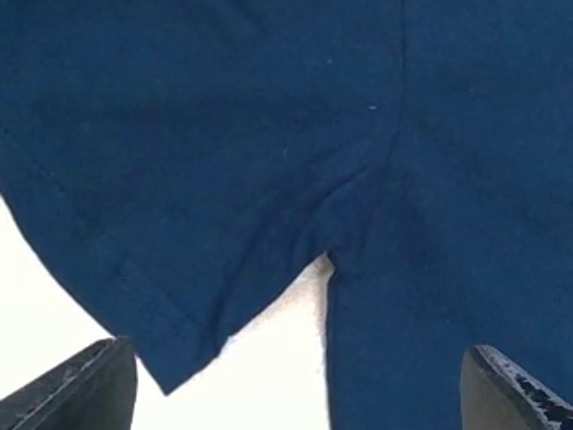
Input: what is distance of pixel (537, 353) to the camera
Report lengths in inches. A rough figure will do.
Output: Around 11 inches.
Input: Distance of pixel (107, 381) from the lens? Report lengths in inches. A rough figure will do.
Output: Approximately 5 inches.
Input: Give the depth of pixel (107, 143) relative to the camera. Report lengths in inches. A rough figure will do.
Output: It's about 11 inches away.
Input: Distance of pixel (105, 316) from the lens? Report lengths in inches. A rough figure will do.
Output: Looks like 11 inches.
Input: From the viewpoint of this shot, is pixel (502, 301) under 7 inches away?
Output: No
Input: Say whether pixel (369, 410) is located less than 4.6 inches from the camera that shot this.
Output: No
